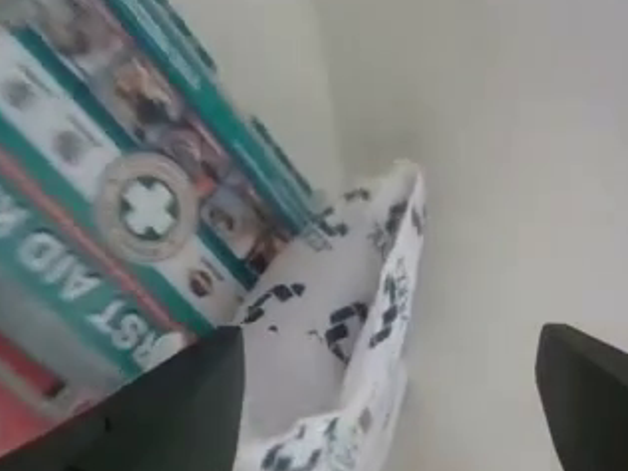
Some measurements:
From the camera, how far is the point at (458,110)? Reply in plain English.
It's 0.272 meters away.
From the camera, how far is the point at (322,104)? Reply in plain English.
It's 0.289 meters away.
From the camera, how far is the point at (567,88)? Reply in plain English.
It's 0.237 meters away.
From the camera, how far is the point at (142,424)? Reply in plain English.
It's 0.070 meters away.
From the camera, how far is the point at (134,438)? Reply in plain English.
It's 0.067 meters away.
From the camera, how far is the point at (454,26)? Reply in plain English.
It's 0.257 meters away.
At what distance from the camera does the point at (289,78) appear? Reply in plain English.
0.276 meters, roughly.
